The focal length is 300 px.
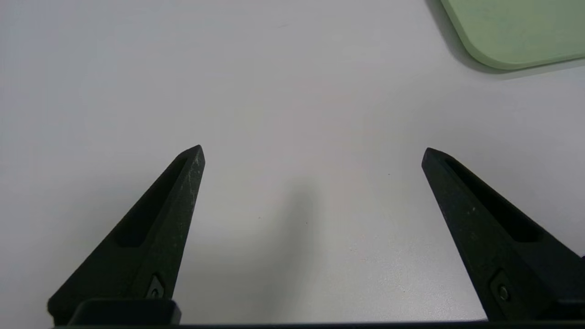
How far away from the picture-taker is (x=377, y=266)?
19.2cm

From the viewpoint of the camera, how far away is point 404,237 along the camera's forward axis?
0.649 ft

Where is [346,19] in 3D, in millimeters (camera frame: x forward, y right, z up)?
(267, 49, 133)

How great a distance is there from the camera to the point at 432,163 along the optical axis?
0.12 meters

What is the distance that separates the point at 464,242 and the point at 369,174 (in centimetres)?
12.0

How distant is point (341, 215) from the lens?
204 millimetres

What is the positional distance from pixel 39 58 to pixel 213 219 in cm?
22.0

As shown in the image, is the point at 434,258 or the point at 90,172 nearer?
the point at 434,258

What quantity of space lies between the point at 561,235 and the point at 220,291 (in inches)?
9.03

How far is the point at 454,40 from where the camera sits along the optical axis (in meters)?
0.26

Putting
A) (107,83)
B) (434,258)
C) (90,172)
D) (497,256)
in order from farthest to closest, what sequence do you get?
1. (107,83)
2. (90,172)
3. (434,258)
4. (497,256)

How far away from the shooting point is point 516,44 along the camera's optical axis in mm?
249

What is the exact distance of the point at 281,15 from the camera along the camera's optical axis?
270 mm

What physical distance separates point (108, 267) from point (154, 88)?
21.1 cm

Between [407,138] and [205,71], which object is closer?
[407,138]

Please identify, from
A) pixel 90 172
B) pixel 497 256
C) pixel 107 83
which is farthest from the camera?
pixel 107 83

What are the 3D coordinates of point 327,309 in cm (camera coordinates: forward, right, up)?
(18.4, 2.2, -8.9)

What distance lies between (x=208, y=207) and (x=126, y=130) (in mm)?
94

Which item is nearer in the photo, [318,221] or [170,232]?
[170,232]

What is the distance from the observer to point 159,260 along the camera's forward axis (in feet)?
0.26

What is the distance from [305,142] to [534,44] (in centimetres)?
21.6

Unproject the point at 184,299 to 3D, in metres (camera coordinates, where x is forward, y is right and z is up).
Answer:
(0.187, -0.069, -0.085)

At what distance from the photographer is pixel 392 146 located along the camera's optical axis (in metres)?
0.22
